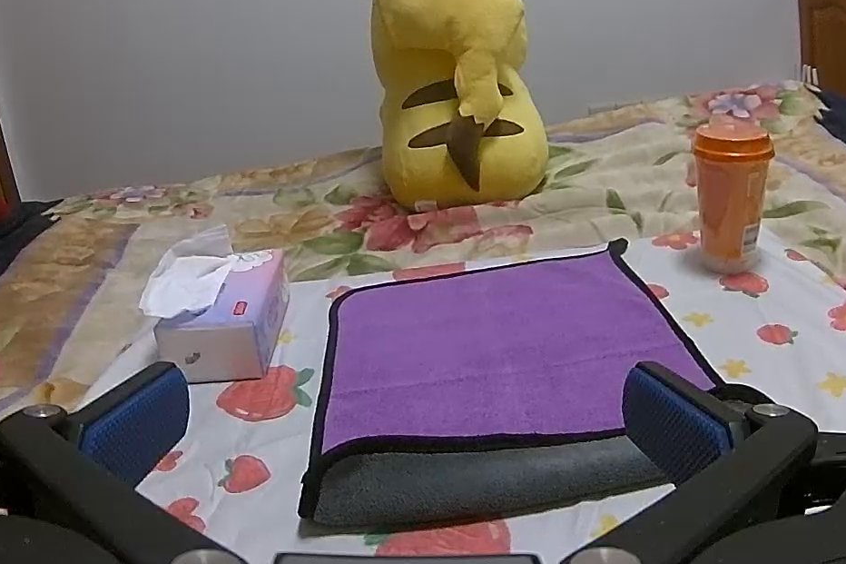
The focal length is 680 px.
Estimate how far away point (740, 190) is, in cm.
58.6
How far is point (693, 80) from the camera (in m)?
1.973
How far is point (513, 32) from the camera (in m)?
0.886
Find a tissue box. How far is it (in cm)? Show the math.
Position in the image: (224, 343)
Edge pixels: (216, 299), (264, 371)
Size in pixels = sqrt((264 - 216)**2 + (371 - 299)**2) = 87 px
Physical size ~ 7.5 cm
Depth = focal length * physical size / size in pixels = 680 * 7.5 / 87 = 58.6 cm
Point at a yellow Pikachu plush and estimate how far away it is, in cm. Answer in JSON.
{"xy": [447, 27], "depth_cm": 85.8}
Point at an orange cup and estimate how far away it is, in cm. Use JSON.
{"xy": [733, 151], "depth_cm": 57.9}
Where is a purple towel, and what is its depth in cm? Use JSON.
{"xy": [517, 355], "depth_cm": 53.9}
